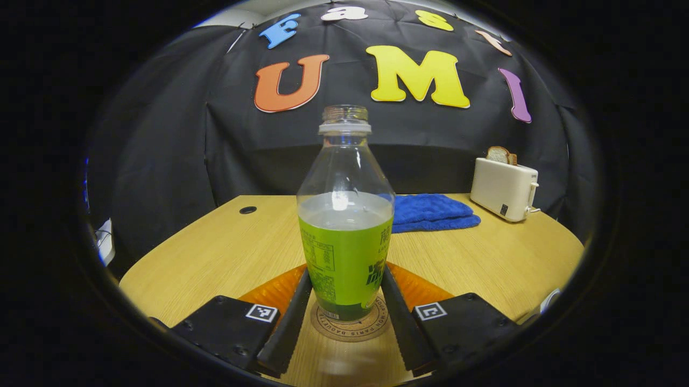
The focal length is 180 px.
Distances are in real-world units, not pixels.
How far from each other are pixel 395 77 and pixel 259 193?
2.181 ft

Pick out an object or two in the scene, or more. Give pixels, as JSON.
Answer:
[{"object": "uncapped water bottle", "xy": [344, 252]}, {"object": "round cork coaster", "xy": [371, 328]}]

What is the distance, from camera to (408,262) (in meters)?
0.228

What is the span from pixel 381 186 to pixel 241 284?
0.754 feet

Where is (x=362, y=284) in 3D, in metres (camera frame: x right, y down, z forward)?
(0.011, 0.066, 0.101)

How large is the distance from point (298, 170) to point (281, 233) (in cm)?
28.9

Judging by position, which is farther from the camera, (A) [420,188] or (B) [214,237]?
(A) [420,188]

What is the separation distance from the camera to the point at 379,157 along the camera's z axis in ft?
1.651

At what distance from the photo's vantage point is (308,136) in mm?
500

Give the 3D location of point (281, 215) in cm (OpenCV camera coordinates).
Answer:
(-15.6, 5.2, 39.6)

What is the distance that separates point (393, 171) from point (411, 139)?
130 mm

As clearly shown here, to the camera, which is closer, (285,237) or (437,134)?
(285,237)

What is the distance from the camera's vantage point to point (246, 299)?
7.9 centimetres

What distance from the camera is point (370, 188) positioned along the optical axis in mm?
93

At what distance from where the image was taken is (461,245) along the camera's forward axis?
248 mm

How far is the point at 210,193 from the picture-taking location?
576mm

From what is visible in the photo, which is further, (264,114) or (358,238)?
(264,114)

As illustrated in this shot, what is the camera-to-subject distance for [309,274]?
11.7cm
